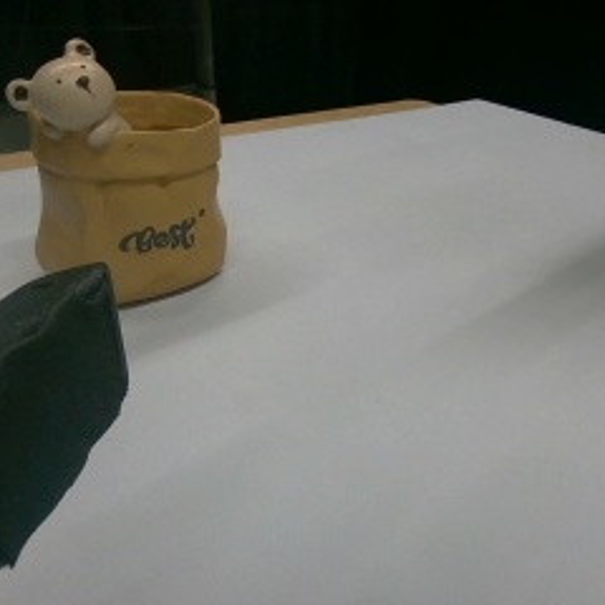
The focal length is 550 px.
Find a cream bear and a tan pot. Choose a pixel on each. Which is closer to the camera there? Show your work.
Cream bear: at (69, 94), depth ~ 18.7 cm
Tan pot: at (132, 218), depth ~ 22.2 cm
Comparison: 18.7 < 22.2
Closer: cream bear
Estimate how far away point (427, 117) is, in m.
0.60
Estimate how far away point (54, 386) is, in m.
0.07
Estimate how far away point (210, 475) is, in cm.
17.0
